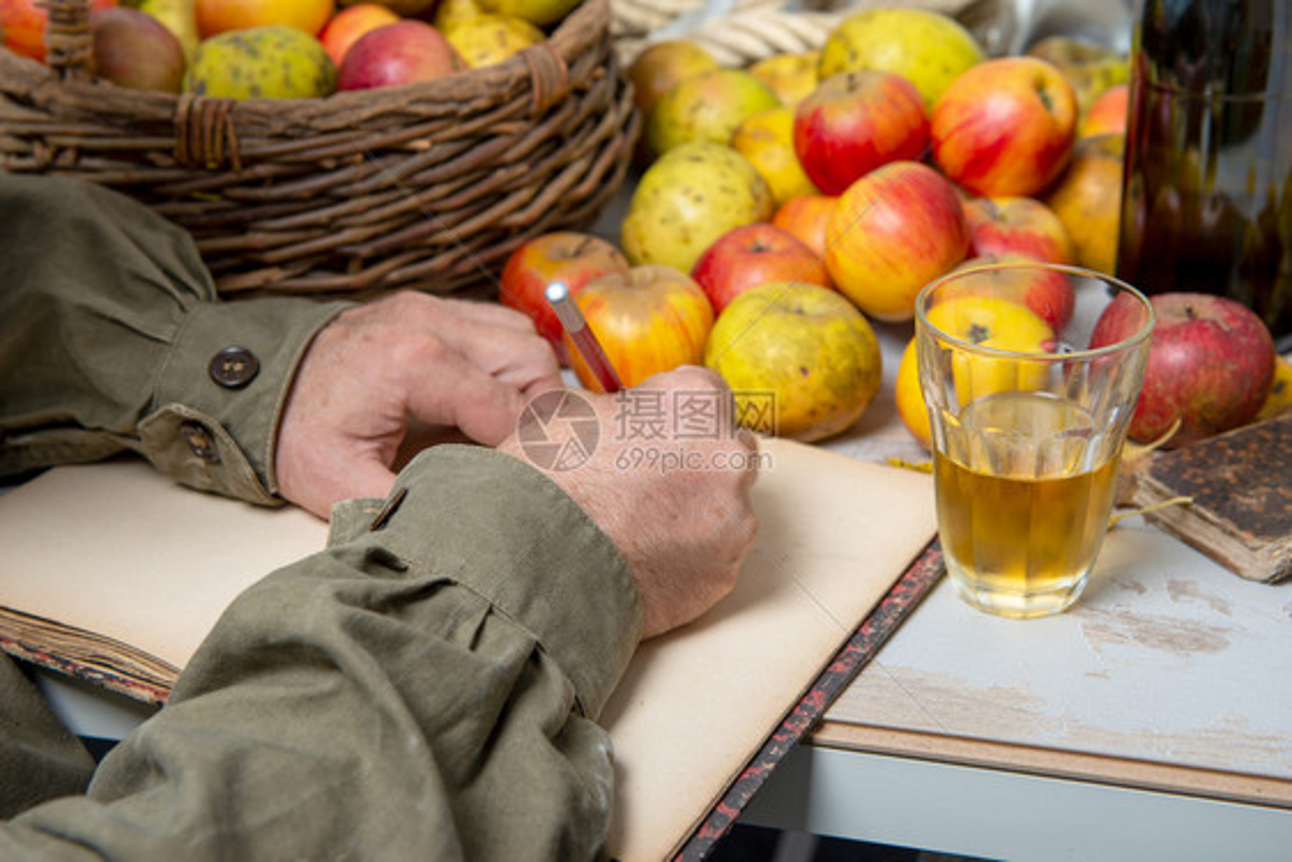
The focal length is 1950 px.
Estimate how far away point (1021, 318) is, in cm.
73.0
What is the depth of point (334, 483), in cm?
72.0
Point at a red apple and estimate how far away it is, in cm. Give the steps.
Position in the image: (1196, 366)
Endpoints: (1095, 332), (1267, 389)
Span in the image = √((1267 - 1095)² + (389 - 332)²) = 181 px
Actual span ≈ 7.0 cm
Distance = focal length · actual span / span in the image = 1950 · 7.0 / 181 = 75.4 cm
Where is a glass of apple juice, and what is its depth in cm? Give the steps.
Position in the image: (1026, 421)
Endpoints: (1017, 614), (1035, 265)
Span in the image = √((1035 - 1017)² + (614 - 265)²) = 349 px
Actual span ≈ 11.8 cm
Distance = focal length · actual span / span in the image = 1950 · 11.8 / 349 = 65.9 cm
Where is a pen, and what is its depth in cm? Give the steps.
Position in the image: (582, 336)
Endpoints: (552, 283), (614, 391)
Span in the image = √((614 - 552)² + (391 - 283)²) = 125 px
Actual span ≈ 4.5 cm
Distance = focal length · actual span / span in the image = 1950 · 4.5 / 125 = 70.2 cm
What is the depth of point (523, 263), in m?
0.879
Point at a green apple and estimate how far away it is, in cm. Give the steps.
Position in the image: (796, 359)
Endpoints: (718, 320), (872, 398)
Span in the image = √((872 - 718)² + (398 - 320)²) = 173 px
Actual span ≈ 7.0 cm
Distance = focal length · actual span / span in the image = 1950 · 7.0 / 173 = 78.9 cm
